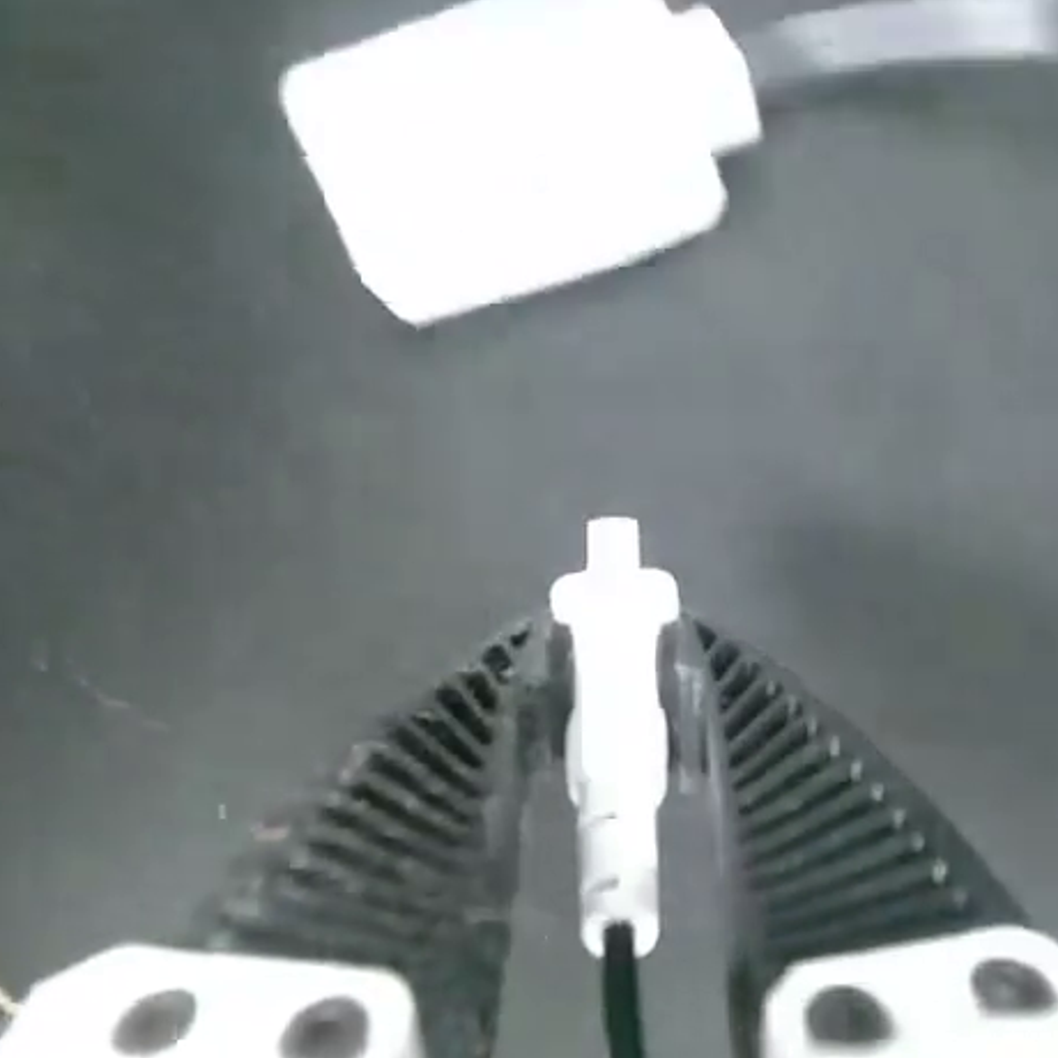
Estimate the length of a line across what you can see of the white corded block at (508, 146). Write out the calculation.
True span ≈ 6.2 cm
Opposite edges: (329, 212), (747, 60)
Span in pixels = √((747 - 329)² + (212 - 60)²) = 445 px
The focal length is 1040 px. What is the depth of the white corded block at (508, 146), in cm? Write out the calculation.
Distance = focal length · true span / span in pixels = 1040 · 6.2 / 445 = 14.5 cm
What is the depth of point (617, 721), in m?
0.12
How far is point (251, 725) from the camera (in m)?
0.20
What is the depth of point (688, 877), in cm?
21.2
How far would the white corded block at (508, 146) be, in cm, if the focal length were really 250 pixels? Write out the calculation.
Distance = focal length · true span / span in pixels = 250 · 6.2 / 445 = 3.5 cm
